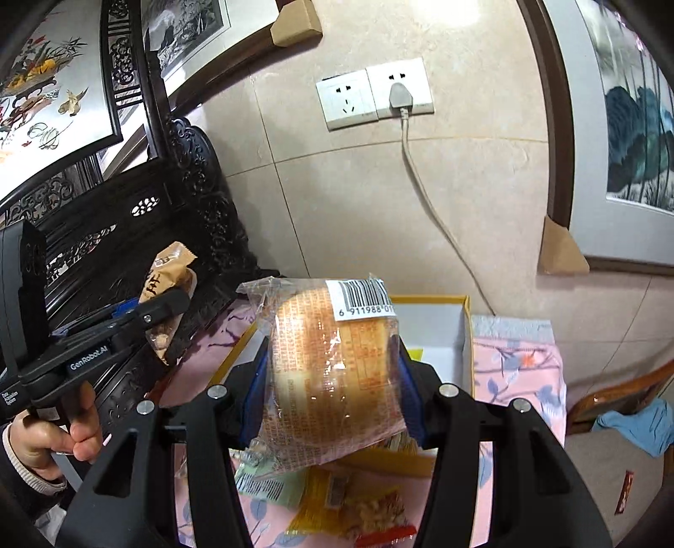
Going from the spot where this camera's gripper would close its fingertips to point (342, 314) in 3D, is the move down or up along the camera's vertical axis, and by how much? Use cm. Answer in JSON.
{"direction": "up", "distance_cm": 2.1}

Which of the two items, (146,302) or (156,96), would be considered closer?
(146,302)

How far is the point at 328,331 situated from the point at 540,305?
0.485 metres

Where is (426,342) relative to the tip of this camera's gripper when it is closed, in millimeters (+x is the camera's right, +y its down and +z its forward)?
(152, 75, 276)

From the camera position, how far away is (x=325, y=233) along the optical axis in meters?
0.502

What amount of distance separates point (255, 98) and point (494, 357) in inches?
24.68

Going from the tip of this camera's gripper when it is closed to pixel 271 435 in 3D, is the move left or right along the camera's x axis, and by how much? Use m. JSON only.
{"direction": "left", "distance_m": 0.028}

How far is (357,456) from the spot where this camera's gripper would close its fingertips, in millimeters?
180

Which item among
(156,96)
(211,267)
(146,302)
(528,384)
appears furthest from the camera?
(211,267)

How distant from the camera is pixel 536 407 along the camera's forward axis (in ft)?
0.842

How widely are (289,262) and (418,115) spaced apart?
0.412 metres

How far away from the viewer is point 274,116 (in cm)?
39.5

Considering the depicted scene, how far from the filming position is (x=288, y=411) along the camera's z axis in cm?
9.2

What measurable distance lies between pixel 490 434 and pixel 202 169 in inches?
21.16

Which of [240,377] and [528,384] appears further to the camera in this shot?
[528,384]

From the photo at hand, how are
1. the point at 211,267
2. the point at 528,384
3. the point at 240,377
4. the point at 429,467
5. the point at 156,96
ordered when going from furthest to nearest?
1. the point at 211,267
2. the point at 156,96
3. the point at 528,384
4. the point at 429,467
5. the point at 240,377

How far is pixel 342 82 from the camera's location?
315 millimetres

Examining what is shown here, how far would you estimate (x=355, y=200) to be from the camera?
0.435 m

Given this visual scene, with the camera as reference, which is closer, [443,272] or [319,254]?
[443,272]

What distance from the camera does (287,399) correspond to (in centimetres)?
9.3

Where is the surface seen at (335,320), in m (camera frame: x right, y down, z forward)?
(0.001, 0.017, 0.102)

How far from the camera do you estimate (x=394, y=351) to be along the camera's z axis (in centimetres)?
10.5

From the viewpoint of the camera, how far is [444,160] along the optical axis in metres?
0.332

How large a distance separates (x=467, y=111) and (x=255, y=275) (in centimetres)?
49.8

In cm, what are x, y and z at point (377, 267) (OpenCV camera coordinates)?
(8.3, -1.7, 49.8)

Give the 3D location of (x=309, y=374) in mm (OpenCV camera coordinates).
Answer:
(-10, 38, 95)

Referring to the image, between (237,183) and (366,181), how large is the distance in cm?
29.3
